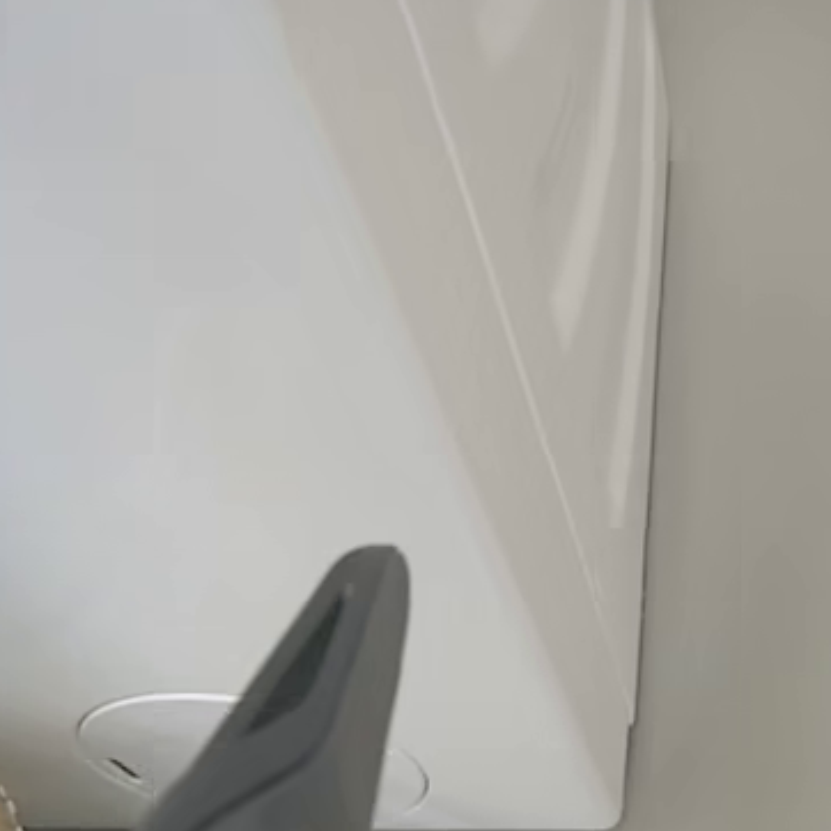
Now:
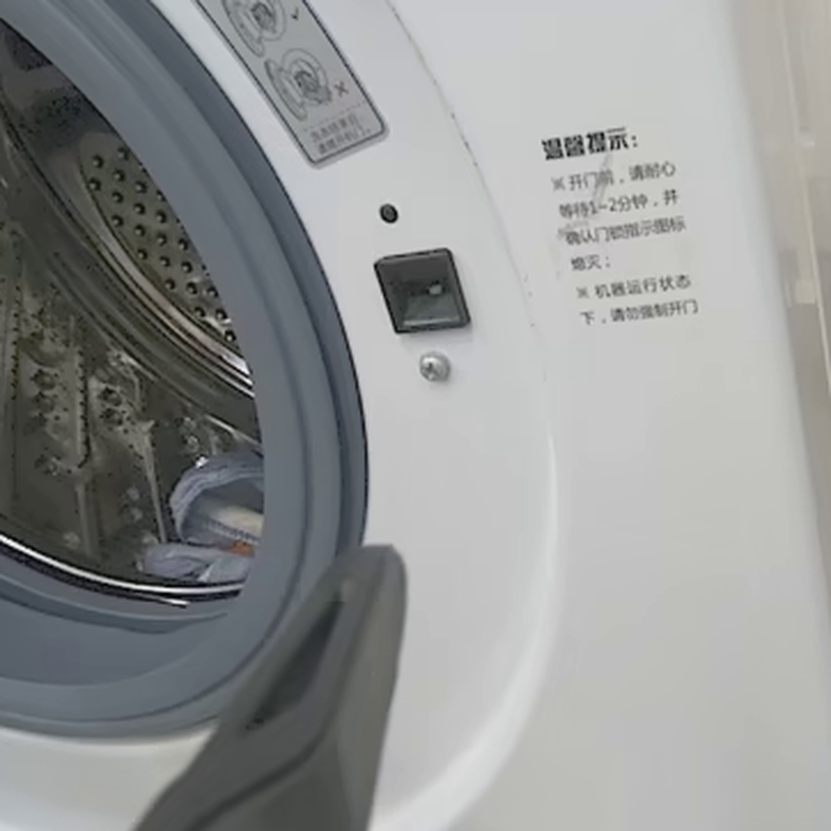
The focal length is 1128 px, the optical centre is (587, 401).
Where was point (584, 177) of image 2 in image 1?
out of view
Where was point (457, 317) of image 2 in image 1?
out of view
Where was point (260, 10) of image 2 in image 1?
out of view
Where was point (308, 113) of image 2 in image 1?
out of view
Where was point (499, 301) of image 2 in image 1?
out of view
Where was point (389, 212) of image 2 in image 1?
out of view
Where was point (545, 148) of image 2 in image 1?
out of view
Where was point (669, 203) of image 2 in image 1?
out of view
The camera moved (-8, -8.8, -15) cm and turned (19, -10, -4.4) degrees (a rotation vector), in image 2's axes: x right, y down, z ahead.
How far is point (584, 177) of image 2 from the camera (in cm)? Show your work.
Match in image 1: out of view, so can't triangulate
Depth ≈ 24.4 cm
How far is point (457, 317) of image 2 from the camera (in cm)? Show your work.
Match in image 1: out of view, so can't triangulate
Depth ≈ 28.9 cm
